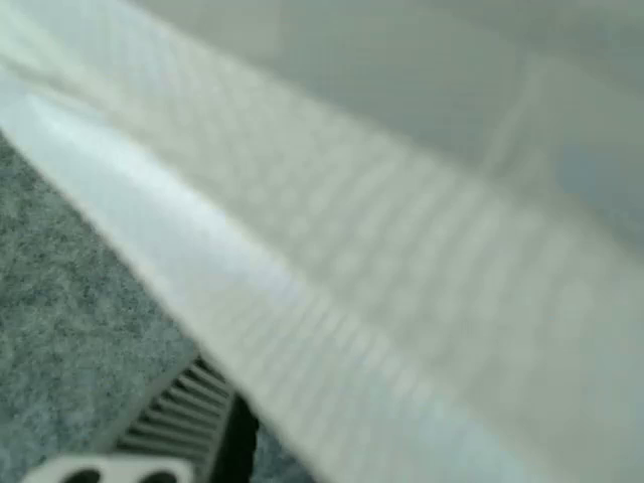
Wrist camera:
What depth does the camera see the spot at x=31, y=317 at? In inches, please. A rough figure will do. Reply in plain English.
Depth: 6 in.
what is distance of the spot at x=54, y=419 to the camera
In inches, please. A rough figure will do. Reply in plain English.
Its depth is about 6 in.
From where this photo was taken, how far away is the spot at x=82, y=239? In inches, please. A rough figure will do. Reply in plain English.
Its depth is about 6 in.
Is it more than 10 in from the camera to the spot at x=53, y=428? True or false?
False
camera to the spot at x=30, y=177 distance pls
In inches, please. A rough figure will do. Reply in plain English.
It's about 7 in away.
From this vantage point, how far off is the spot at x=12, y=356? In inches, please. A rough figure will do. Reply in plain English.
About 6 in from the camera.
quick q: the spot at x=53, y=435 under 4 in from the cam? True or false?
False
